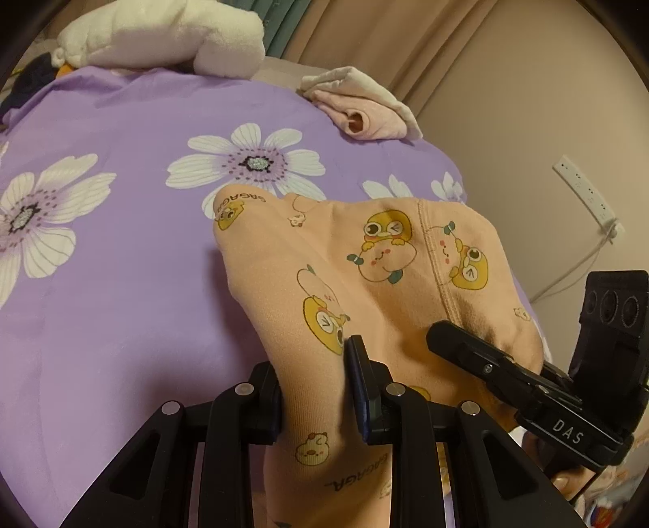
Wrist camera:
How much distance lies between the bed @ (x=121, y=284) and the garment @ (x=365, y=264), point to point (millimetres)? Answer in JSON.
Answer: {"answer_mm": 185}
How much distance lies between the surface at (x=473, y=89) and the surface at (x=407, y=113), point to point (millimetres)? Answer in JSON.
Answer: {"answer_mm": 925}
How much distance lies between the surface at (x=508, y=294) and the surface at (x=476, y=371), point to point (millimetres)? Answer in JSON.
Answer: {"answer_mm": 58}
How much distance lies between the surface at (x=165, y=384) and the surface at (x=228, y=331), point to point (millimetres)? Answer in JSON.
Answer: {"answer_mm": 64}
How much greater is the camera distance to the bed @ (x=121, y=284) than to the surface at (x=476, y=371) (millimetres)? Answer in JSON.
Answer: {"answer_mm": 49}
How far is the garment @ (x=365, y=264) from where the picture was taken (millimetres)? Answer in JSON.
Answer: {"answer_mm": 152}
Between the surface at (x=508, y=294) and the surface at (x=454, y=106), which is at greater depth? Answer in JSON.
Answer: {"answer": "surface at (x=454, y=106)"}
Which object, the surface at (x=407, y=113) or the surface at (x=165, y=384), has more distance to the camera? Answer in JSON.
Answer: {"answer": "surface at (x=407, y=113)"}
